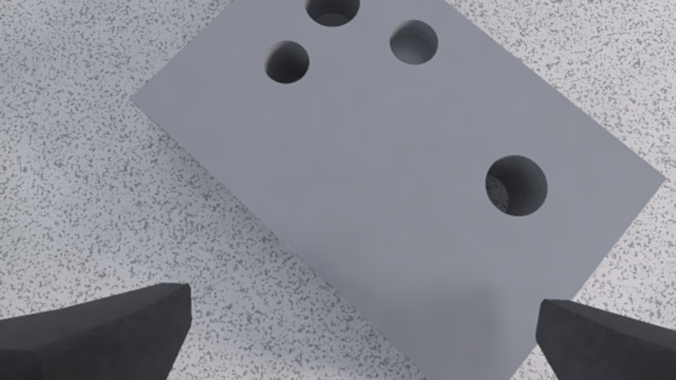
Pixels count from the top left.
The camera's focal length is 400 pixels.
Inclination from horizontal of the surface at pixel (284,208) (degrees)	0 degrees
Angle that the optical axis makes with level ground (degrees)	80 degrees
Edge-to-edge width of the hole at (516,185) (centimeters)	2.1 cm
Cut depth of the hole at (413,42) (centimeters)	1.1 cm
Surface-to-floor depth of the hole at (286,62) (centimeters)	2.8 cm
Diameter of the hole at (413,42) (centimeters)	1.7 cm
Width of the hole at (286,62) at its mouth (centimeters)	1.6 cm
